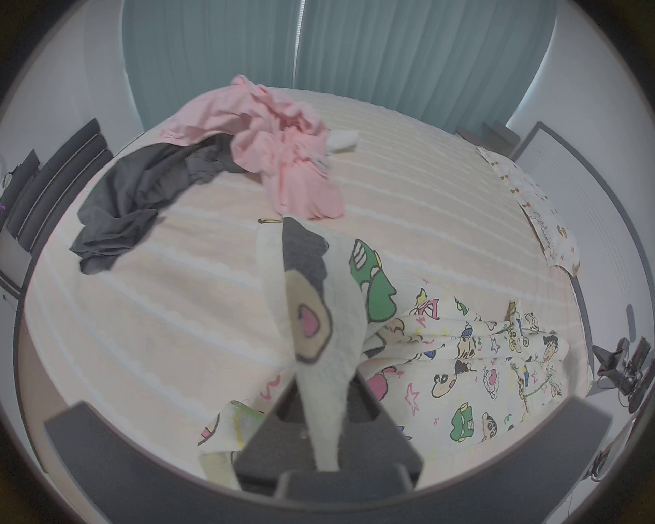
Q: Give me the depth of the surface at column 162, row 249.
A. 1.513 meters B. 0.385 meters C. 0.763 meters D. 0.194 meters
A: D
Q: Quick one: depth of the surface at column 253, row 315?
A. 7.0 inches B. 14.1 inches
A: A
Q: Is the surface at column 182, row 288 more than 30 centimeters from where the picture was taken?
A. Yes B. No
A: B
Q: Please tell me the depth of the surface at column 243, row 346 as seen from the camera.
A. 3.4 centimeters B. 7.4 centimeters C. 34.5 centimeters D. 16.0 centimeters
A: D
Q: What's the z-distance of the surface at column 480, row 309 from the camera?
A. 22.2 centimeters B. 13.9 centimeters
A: A
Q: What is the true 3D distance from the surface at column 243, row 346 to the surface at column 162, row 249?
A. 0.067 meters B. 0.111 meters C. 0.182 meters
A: C
